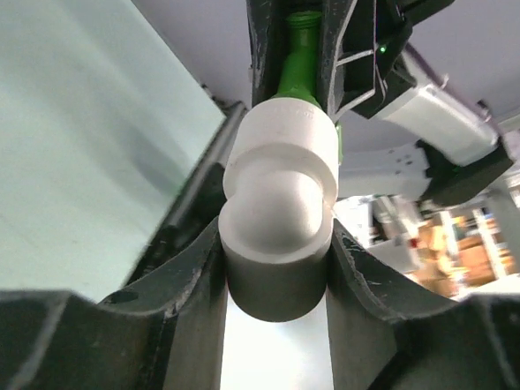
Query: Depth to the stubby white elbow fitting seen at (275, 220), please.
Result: Around 0.103m.
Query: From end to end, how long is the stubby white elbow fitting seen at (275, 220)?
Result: Somewhere around 0.073m.
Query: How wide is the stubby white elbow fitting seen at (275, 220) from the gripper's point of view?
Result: It's about 0.033m across.
